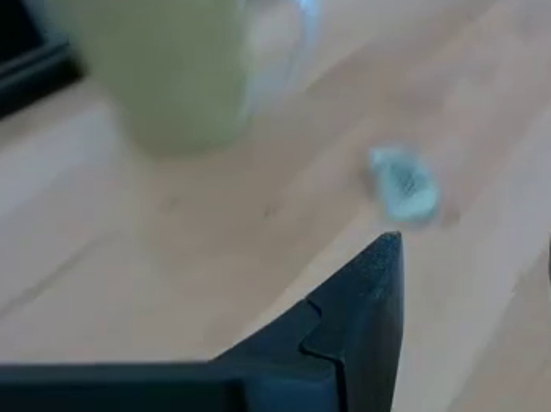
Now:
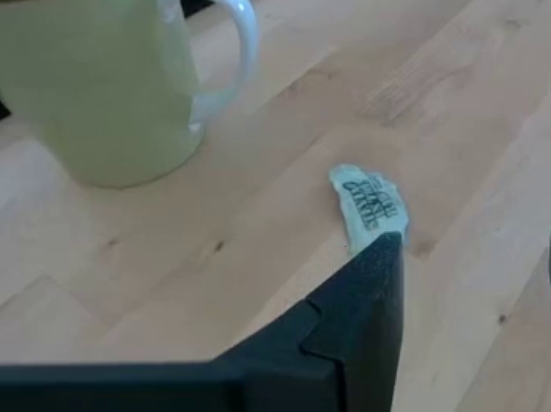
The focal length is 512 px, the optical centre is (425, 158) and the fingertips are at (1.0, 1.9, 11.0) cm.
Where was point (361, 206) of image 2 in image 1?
[396, 182]
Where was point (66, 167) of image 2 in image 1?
[132, 131]
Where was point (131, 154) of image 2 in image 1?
[193, 125]
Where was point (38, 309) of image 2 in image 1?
[107, 259]
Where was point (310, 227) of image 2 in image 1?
[348, 199]
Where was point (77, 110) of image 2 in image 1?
[155, 83]
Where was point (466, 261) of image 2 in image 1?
[486, 235]
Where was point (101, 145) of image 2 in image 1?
[169, 115]
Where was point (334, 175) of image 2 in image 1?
[371, 154]
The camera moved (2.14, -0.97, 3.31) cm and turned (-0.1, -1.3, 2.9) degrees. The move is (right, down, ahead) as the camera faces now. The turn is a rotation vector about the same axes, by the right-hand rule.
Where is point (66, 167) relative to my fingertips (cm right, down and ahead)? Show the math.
In image 1: (132, 131)
Lens distortion: small
With the camera's turn undone = (132, 131) rotated by (0.1, 1.3, -2.9) degrees = (146, 145)
Parallax in x = 146 - 66 = 80 px
Pixels from centre = 146 - 425 = -279 px
Depth = (focal length * move right - pixels from centre * move ahead) / parallax = (512 * 2.14 - (-279) * 3.31) / 80 = (1095.68 - (-923.49)) / 80 = 2019.17 / 80 = 25.2 cm
Right of the camera ~ -17.9 cm
Down from the camera ~ 0.4 cm
From the fingertips = (right, down, depth) - fingertips = (-17.9, 0.4, 25.2) - (1.0, 1.9, 11.0) = (-18.9, -1.5, 14.2) cm
Between the fingers? no
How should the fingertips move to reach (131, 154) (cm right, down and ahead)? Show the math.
In image 1: (193, 125)
Lens distortion: small
With the camera's turn undone = (193, 125) rotated by (0.1, 1.3, -2.9) degrees = (205, 136)
Parallax in x = 205 - 131 = 74 px
Pixels from centre = 205 - 425 = -220 px
Depth = (focal length * move right - pixels from centre * move ahead) / parallax = (512 * 2.14 - (-220) * 3.31) / 74 = (1095.68 - (-728.2)) / 74 = 1823.88 / 74 = 24.6 cm
Right of the camera ~ -14.3 cm
Down from the camera ~ -0.2 cm
From the fingertips = (right, down, depth) - fingertips = (-14.3, -0.2, 24.6) - (1.0, 1.9, 11.0) = (-15.3, -2.1, 13.6) cm
Between the fingers? no
